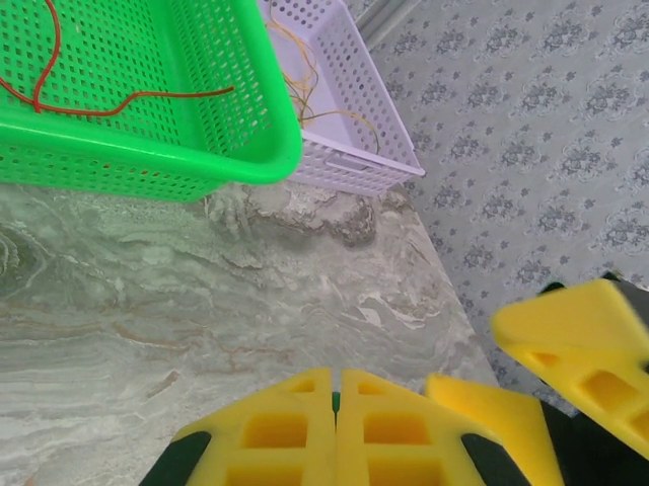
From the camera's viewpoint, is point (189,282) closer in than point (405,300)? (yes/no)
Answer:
yes
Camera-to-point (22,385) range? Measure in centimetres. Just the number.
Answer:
20.2
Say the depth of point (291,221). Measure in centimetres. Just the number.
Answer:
41.4
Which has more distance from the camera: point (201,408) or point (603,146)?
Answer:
point (603,146)
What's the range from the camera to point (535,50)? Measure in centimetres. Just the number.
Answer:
59.1
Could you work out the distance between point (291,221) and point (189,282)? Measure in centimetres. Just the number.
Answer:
14.4
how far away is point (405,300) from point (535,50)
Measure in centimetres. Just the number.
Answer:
43.2
